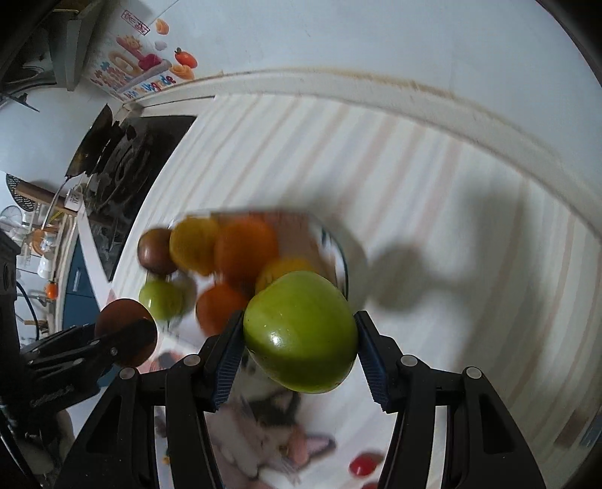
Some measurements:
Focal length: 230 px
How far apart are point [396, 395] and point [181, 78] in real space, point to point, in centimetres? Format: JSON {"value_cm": 62.4}
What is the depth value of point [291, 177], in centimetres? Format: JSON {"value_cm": 25.8}
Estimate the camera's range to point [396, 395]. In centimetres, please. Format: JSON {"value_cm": 5.9}
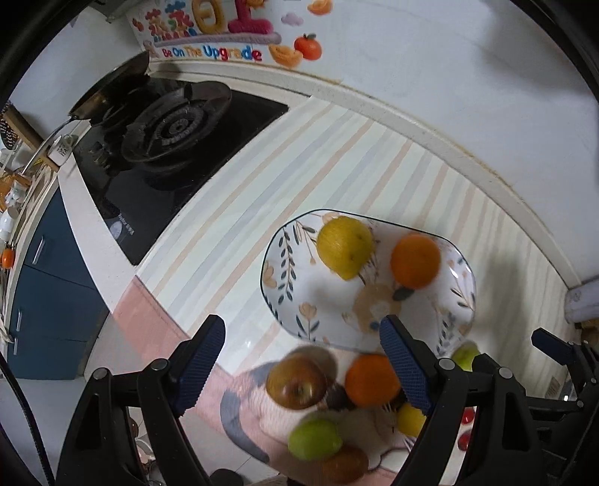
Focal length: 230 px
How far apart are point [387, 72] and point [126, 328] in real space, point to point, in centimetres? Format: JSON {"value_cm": 58.1}
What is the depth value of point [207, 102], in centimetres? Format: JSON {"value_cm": 33.6}
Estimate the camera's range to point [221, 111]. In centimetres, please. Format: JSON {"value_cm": 32.2}
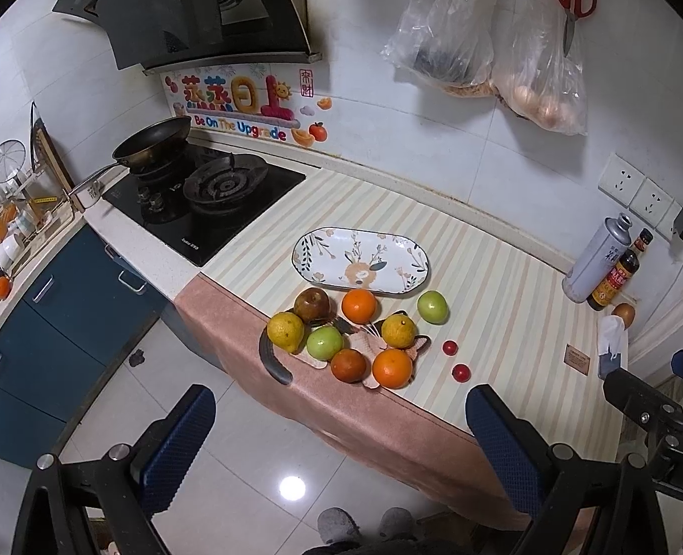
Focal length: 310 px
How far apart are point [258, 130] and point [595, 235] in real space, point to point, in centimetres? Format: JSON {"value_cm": 99.8}
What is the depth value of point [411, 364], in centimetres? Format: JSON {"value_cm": 47.1}
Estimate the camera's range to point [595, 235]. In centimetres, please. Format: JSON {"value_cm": 48.2}
